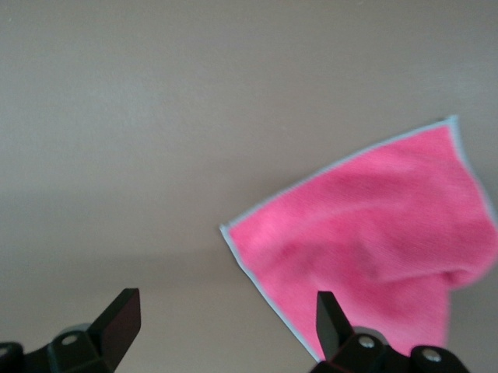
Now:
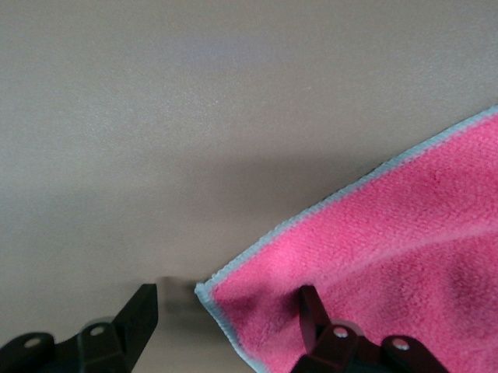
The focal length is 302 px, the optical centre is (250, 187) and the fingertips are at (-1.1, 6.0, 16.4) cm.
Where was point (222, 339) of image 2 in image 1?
[232, 259]
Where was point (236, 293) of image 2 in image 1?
[242, 232]
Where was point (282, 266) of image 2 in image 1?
[268, 220]
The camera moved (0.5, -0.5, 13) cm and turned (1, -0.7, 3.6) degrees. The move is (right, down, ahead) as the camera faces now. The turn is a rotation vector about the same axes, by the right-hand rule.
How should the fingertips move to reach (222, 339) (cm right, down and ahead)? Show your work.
In image 1: (232, 259)
Lens distortion: small
Without the rotation = (232, 259) rotated by (-1, 0.7, -3.6) degrees = (240, 265)
Parallax in y = 265 - 339 = -74 px
Pixels from centre = 265 - 187 = 78 px
Depth = (focal length · move down - pixels from centre · move ahead) / parallax = (302 · (-0.5) - 78 · 13) / (-74) = (-151 - 1014) / (-74) = -1165 / (-74) = 15.7 cm
Right of the camera = (x - centre x) · depth / focal length = (222 - 250) · 15.7 / 302 = -1.5 cm
Down from the camera = (y - centre y) · depth / focal length = (339 - 187) · 15.7 / 302 = 7.9 cm
From the fingertips = (right, down, depth) - fingertips = (-1.5, 7.9, 15.7) - (-1.1, 6.0, 16.4) = (-0.4, 1.9, -0.7) cm
Between the fingers? no
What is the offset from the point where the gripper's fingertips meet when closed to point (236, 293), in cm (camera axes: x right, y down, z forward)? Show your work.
In image 1: (242, 232)
Lens distortion: small
Without the rotation = (242, 232) rotated by (-1, 0.7, -3.6) degrees = (249, 238)
Parallax in y = 238 - 293 = -55 px
Pixels from centre = 238 - 187 = 51 px
Depth = (focal length · move down - pixels from centre · move ahead) / parallax = (302 · (-0.5) - 51 · 13) / (-55) = (-151 - 663) / (-55) = -814 / (-55) = 14.8 cm
Right of the camera = (x - centre x) · depth / focal length = (236 - 250) · 14.8 / 302 = -0.7 cm
Down from the camera = (y - centre y) · depth / focal length = (293 - 187) · 14.8 / 302 = 5.2 cm
From the fingertips = (right, down, depth) - fingertips = (-0.7, 5.2, 14.8) - (-1.1, 6.0, 16.4) = (0.4, -0.8, -1.6) cm
Between the fingers? yes
